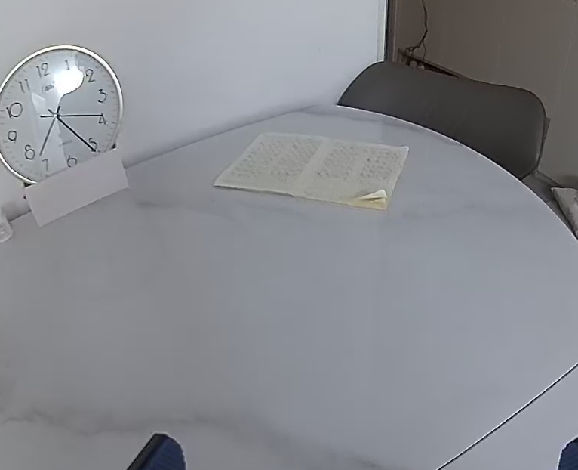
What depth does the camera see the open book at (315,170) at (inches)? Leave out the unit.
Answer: 32.2
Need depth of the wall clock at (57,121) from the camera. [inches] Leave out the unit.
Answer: 30.1
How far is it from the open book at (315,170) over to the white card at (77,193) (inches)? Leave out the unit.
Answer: 17.2
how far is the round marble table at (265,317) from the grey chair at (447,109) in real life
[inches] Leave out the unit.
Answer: 25.6
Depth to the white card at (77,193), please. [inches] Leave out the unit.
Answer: 31.4
